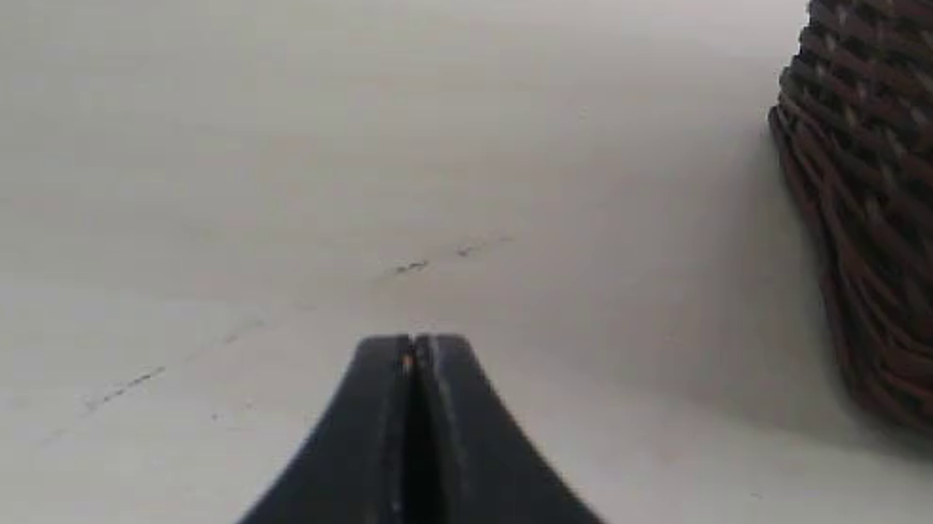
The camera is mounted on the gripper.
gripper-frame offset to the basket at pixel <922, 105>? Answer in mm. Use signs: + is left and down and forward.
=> (-184, 30, 224)
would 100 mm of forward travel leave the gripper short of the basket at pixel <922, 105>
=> yes
